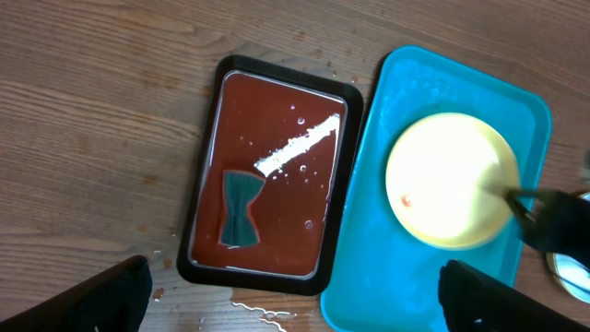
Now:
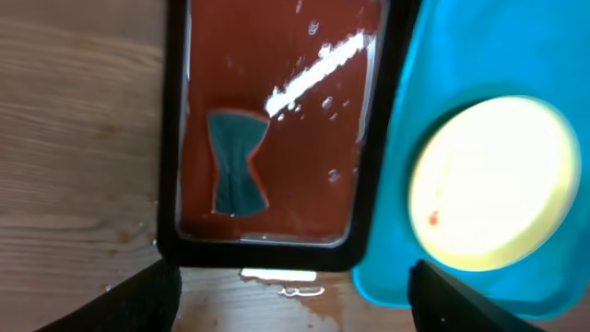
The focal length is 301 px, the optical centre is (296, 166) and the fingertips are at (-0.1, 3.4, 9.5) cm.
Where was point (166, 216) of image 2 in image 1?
[184, 244]
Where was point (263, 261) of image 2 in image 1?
[251, 284]
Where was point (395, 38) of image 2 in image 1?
[351, 130]
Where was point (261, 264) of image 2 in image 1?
[250, 286]
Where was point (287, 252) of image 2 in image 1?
[270, 280]
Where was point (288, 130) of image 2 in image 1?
[277, 187]
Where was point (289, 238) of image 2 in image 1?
[273, 270]
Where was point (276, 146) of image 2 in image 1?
[268, 198]
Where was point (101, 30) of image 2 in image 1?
[159, 112]
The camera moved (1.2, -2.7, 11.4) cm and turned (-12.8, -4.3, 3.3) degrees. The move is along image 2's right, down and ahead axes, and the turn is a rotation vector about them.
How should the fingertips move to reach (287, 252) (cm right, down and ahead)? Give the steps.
Same point in image 1: (270, 280)
Lens distortion: small
Without the rotation = (270, 280) rotated by (12.8, 4.3, -3.3) degrees = (298, 208)
Disparity in y = 208 - 252 = -44 px
Pixels from centre = 208 - 166 = 42 px
Depth = (focal length · move down - pixels from centre · move ahead) / disparity = (301 · (-2.7) - 42 · 11.4) / (-44) = (-812.7 - 478.8) / (-44) = -1291.5 / (-44) = 29.4 cm
Right of the camera = (x - centre x) · depth / focal length = (287 - 296) · 29.4 / 301 = -0.9 cm
Down from the camera = (y - centre y) · depth / focal length = (252 - 166) · 29.4 / 301 = 8.4 cm
From the fingertips = (right, down, depth) - fingertips = (-0.9, 8.4, 29.4) - (-0.1, 3.4, 9.5) = (-0.8, 5.0, 19.9) cm
Would closing now pinch that exact spot? no
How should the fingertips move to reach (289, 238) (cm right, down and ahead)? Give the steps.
Same point in image 1: (273, 270)
Lens distortion: small
Without the rotation = (273, 270) rotated by (12.8, 4.3, -3.3) degrees = (300, 199)
Disparity in y = 199 - 238 = -39 px
Pixels from centre = 199 - 166 = 33 px
Depth = (focal length · move down - pixels from centre · move ahead) / disparity = (301 · (-2.7) - 33 · 11.4) / (-39) = (-812.7 - 376.2) / (-39) = -1188.9 / (-39) = 30.5 cm
Right of the camera = (x - centre x) · depth / focal length = (289 - 296) · 30.5 / 301 = -0.7 cm
Down from the camera = (y - centre y) · depth / focal length = (238 - 166) · 30.5 / 301 = 7.3 cm
From the fingertips = (right, down, depth) - fingertips = (-0.7, 7.3, 30.5) - (-0.1, 3.4, 9.5) = (-0.6, 3.9, 21.0) cm
Would closing now pinch that exact spot? no
